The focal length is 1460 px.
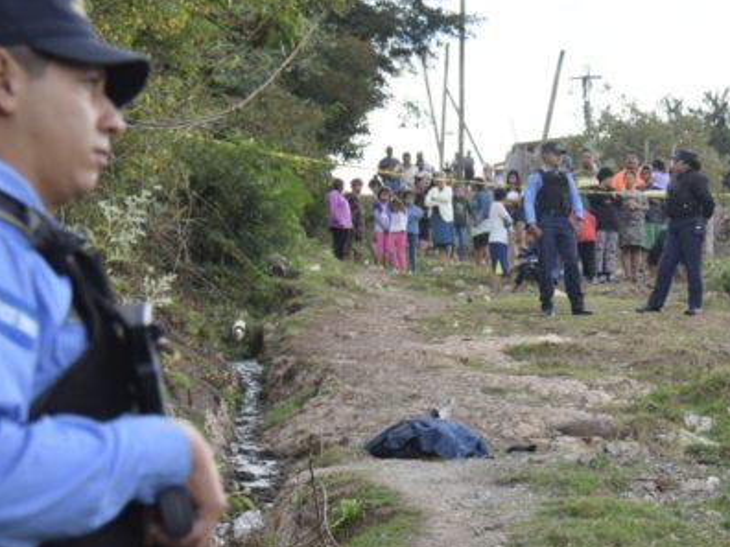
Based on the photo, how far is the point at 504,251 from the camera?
819 inches

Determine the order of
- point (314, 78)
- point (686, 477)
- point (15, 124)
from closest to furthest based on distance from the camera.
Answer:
point (15, 124) → point (686, 477) → point (314, 78)

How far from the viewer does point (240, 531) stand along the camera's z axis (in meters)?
7.06

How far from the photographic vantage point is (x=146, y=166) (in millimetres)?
10428

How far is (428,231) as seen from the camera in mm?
25912

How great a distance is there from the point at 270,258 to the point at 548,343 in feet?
17.0

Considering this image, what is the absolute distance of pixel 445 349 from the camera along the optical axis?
12.6 m

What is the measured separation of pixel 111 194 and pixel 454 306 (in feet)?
26.7

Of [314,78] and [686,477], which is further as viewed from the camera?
[314,78]

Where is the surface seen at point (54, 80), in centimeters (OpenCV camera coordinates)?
(-43, -27, 204)

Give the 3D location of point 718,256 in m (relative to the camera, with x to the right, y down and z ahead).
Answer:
(6.12, -0.29, 25.16)

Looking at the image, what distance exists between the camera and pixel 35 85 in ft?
6.63

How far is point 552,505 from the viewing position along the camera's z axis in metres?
6.65

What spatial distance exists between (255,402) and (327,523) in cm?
596

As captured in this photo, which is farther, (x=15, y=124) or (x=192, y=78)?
(x=192, y=78)

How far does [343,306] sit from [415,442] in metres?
7.38

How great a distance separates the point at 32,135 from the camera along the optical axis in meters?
2.04

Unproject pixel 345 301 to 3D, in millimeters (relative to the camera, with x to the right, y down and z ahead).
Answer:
(-211, 302, 16041)

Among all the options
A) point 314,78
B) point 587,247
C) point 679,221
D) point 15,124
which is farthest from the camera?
point 314,78

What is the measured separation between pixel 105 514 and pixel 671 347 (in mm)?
10839

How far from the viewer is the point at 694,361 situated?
38.6 ft

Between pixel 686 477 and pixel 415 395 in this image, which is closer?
pixel 686 477

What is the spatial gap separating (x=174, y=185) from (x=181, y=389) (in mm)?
3555
